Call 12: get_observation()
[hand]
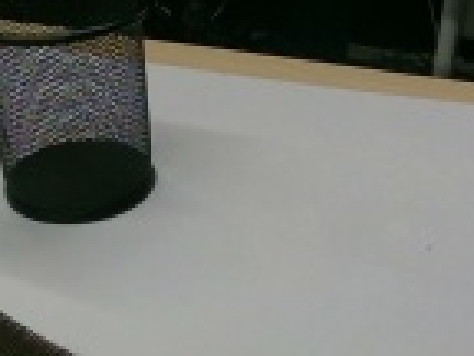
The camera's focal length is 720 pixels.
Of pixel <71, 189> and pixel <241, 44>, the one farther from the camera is pixel <241, 44>.
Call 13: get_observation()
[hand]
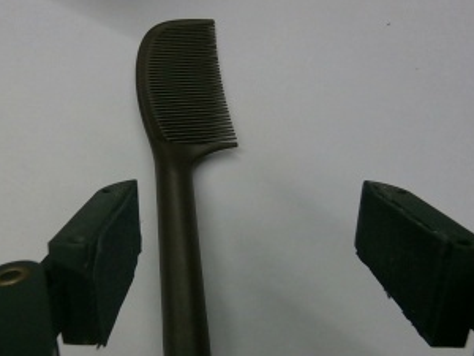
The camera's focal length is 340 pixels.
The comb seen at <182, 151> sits 183 millimeters from the camera.
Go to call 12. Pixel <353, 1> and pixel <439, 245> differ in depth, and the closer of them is pixel <439, 245>.
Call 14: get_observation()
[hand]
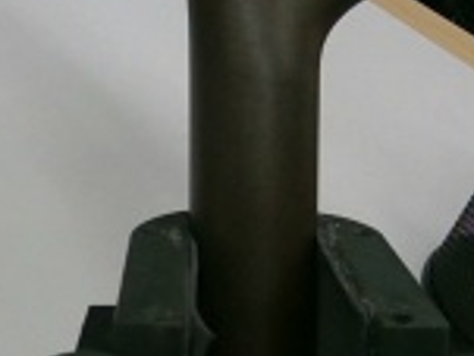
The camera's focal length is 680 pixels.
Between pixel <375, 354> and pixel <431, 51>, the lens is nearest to pixel <375, 354>.
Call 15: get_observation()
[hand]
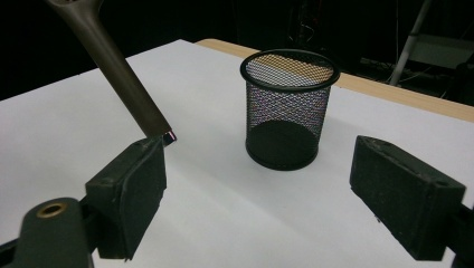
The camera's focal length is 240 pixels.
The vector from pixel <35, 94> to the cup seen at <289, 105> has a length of 428 millimeters.
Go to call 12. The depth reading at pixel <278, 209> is 370 millimeters.
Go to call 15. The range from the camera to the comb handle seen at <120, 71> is 163 millimeters.
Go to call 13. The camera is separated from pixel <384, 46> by 233 millimeters.
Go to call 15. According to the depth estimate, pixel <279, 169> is 256 millimeters from the camera.
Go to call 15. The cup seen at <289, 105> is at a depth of 206 millimeters.
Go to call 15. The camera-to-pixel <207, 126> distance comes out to 320 millimeters.
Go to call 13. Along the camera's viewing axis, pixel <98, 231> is 73 millimeters out.
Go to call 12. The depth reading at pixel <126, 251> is 337 millimeters.
